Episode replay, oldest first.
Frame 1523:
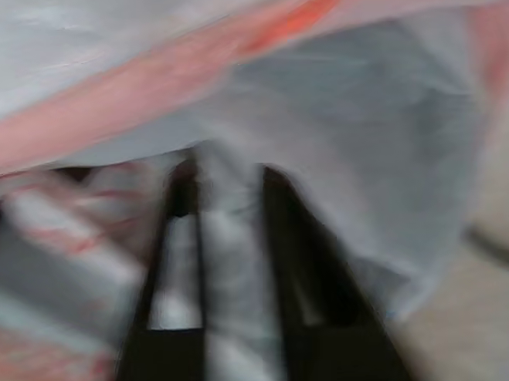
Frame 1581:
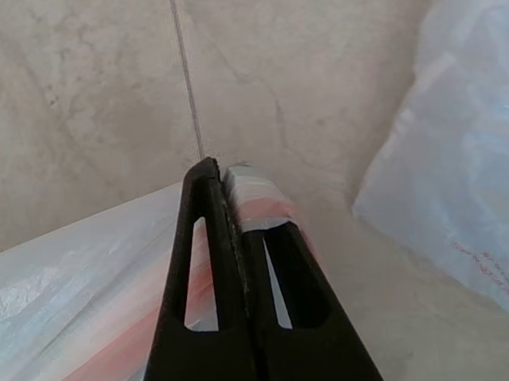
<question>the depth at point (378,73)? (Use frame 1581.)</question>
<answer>15.7 inches</answer>
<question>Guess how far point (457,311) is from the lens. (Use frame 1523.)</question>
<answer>21.9 inches</answer>
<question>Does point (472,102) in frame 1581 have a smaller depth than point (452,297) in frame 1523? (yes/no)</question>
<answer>yes</answer>
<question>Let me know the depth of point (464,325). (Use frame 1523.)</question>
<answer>22.2 inches</answer>
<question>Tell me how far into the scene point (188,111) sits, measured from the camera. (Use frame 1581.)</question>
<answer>16.6 inches</answer>
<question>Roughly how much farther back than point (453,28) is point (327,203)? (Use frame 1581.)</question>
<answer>4.2 inches</answer>
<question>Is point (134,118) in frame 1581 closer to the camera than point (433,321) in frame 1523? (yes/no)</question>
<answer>yes</answer>
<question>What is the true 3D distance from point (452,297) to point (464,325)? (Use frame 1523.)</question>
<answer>1.5 inches</answer>
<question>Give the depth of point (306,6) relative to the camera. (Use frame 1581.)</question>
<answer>15.8 inches</answer>
